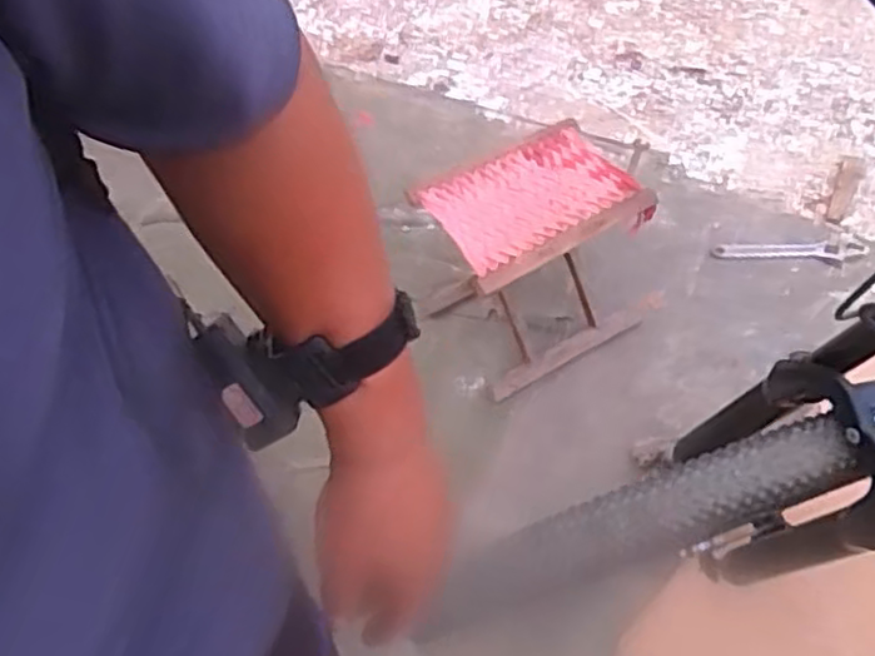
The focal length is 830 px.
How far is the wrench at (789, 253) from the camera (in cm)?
158.2
